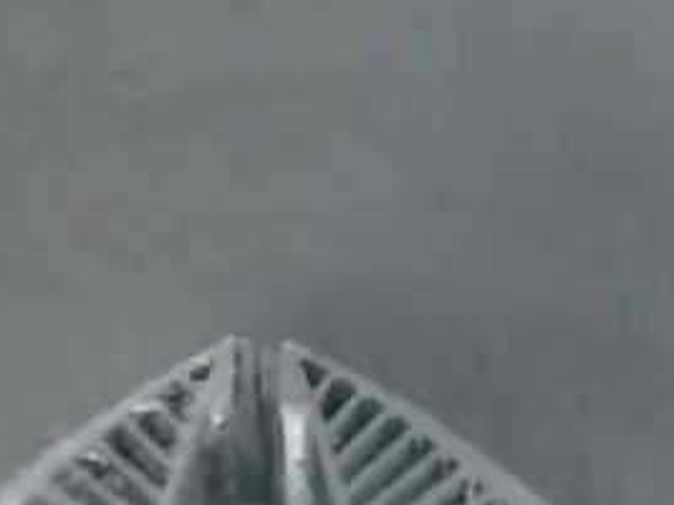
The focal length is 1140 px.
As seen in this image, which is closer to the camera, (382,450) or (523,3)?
(382,450)

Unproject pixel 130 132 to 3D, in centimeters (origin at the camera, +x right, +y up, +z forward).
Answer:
(-3.3, 1.9, 18.0)

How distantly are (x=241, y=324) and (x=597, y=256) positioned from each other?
0.061m

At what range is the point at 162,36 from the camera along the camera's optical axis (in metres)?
0.186

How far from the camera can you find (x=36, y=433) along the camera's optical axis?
0.501 feet

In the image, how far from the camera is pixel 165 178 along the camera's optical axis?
0.179 metres

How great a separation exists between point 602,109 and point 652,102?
0.034 feet

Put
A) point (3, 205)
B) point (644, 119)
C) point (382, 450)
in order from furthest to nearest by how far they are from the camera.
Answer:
point (644, 119) > point (3, 205) > point (382, 450)

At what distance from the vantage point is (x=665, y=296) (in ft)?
0.631

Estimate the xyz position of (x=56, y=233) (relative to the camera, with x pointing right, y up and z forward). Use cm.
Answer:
(-4.2, 0.3, 17.3)

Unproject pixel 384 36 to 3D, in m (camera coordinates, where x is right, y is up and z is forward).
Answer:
(0.008, 0.037, 0.196)

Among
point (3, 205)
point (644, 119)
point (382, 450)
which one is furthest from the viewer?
point (644, 119)

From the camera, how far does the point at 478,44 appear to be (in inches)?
7.86

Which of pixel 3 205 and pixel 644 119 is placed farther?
pixel 644 119

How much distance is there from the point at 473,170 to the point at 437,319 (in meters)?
0.027

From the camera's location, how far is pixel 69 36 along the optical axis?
18.2cm

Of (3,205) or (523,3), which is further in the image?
(523,3)

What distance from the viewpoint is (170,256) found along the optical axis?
176 mm

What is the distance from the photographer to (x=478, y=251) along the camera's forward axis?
187 millimetres

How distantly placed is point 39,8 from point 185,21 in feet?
0.077

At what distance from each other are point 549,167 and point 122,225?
0.238 feet

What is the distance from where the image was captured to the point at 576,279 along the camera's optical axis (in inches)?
7.46

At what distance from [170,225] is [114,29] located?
0.035m
